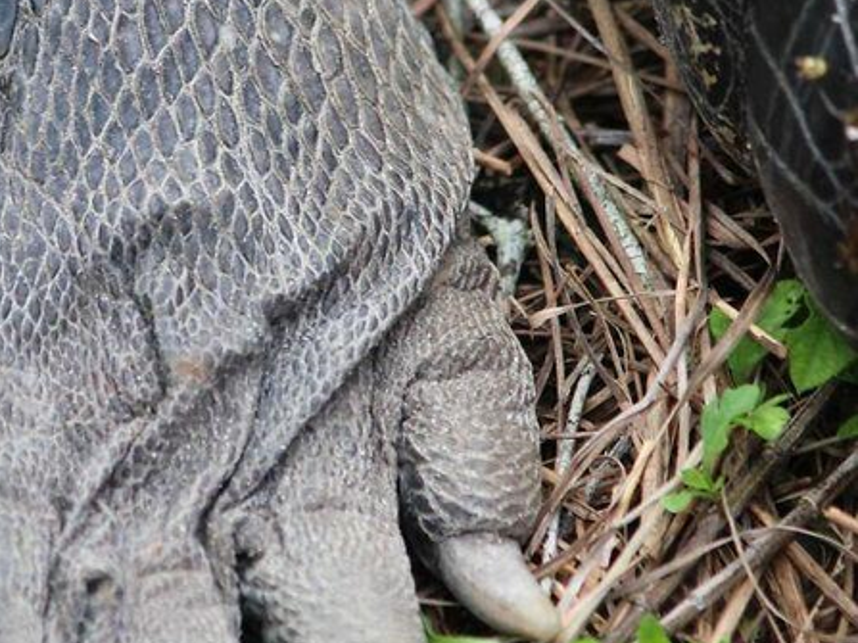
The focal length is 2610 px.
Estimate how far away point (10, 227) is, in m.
0.590
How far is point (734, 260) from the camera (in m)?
0.642
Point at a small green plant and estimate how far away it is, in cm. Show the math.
Location: (720, 436)
Endpoints: (668, 509), (764, 390)
Apparent size = sqrt((764 - 668)**2 + (509 - 390)**2) = 153 px
Physical size ~ 3.5 cm
Distance = focal length * physical size / apparent size = 2610 * 3.5 / 153 = 59.7 cm
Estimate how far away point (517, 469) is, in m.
0.585
